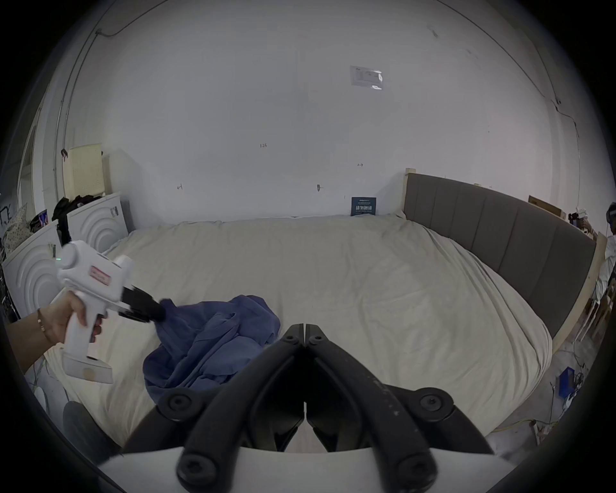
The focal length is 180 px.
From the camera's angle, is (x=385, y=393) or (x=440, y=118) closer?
(x=385, y=393)

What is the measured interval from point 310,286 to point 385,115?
3.877ft

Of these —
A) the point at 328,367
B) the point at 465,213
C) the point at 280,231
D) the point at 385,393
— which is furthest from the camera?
the point at 280,231

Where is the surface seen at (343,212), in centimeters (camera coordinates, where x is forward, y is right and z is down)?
(119.2, 23.8, -23.4)

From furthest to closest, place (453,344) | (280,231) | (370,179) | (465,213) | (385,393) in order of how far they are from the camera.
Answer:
1. (370,179)
2. (280,231)
3. (465,213)
4. (453,344)
5. (385,393)

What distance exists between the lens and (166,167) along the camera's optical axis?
96.7 cm

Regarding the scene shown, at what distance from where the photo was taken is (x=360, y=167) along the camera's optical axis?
42.34 inches

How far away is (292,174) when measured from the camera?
1075 millimetres

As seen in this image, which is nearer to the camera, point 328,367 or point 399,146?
point 328,367

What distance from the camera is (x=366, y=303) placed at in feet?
1.38

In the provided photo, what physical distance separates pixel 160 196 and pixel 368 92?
5.381 ft

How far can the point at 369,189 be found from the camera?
1.14 m

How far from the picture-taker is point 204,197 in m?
1.09

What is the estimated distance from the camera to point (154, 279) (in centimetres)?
47.3

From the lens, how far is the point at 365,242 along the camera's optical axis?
0.72 m

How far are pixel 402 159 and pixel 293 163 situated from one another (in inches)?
29.25

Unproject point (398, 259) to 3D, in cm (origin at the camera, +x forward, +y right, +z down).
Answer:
(59.1, 31.8, 4.2)

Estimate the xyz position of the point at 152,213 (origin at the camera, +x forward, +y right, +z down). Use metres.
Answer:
(1.090, -1.240, -0.270)

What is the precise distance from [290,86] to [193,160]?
0.78 metres

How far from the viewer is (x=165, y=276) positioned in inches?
19.55

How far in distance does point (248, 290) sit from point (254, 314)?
0.12 m

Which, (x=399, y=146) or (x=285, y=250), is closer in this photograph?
(x=285, y=250)

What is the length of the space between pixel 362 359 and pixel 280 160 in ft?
3.57
